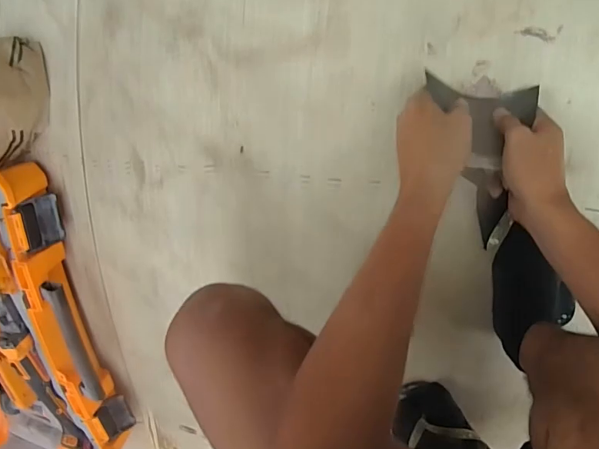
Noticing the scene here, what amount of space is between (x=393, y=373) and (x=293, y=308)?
0.989 ft

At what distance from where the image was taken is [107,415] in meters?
0.73

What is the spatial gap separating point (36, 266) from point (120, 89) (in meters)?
0.28

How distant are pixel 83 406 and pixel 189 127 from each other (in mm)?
476

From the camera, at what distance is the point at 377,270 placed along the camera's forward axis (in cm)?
34.7

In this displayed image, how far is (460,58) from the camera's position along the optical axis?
1.493ft

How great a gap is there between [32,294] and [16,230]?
91 mm

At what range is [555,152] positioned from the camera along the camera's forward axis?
1.228ft

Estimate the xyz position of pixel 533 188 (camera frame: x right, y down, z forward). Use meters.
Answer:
(0.203, -0.032, 0.377)

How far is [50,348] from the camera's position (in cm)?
63.9

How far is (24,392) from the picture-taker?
2.283 ft

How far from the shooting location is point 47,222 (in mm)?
626

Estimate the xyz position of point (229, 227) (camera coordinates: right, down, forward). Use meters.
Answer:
(-0.090, 0.004, 0.599)

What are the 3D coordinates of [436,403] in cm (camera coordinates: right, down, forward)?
(18.5, 26.0, 62.3)

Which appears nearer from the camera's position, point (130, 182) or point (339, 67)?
point (339, 67)

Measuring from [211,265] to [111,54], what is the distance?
307 millimetres

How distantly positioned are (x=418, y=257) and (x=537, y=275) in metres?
0.24

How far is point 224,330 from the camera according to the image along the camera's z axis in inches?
15.56

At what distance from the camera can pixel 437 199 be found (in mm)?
371
